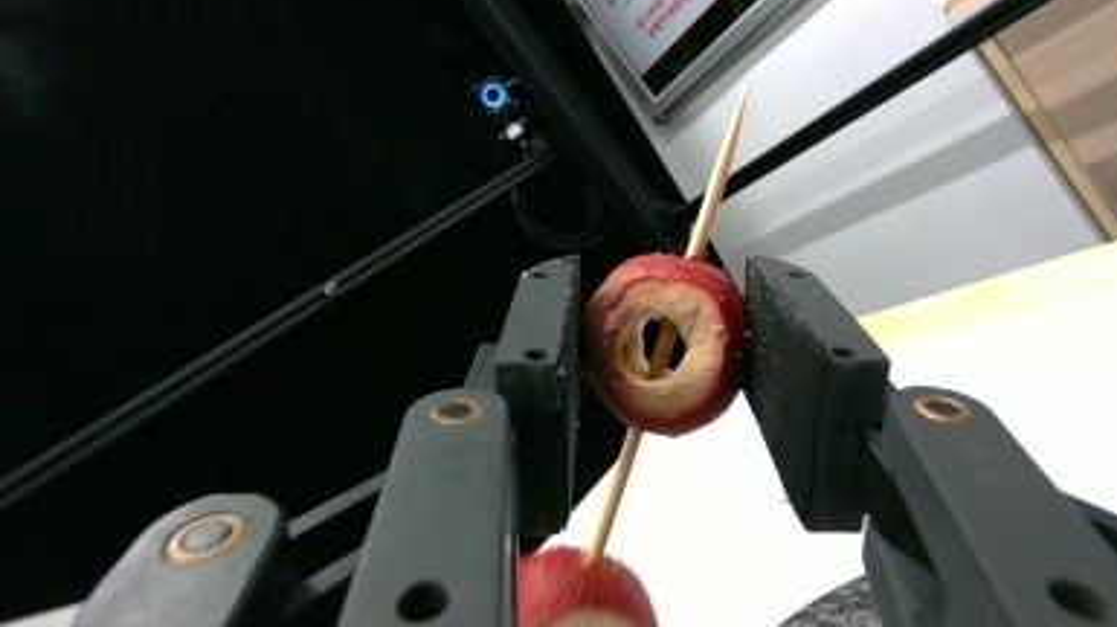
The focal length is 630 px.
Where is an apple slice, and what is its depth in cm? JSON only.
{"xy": [662, 285], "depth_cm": 10.8}
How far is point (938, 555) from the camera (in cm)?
5.5
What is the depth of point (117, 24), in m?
1.229
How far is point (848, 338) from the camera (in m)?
0.079
